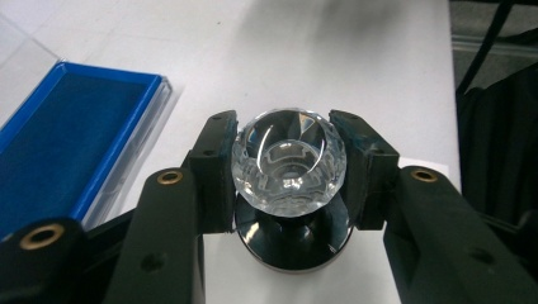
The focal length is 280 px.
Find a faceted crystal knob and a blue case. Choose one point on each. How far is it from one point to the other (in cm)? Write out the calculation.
Faceted crystal knob: at (288, 152), depth ≈ 9.1 cm
Blue case: at (66, 136), depth ≈ 16.7 cm
Offset across the image ≈ 13.1 cm
Depth offset = 16.7 − 9.1 = 7.6 cm
Distance = √(offset across the image² + depth offset²) = √(13.1² + 7.6²) = 15.1 cm
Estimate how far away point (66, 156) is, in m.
0.160
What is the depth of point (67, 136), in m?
0.167
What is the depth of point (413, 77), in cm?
18.6
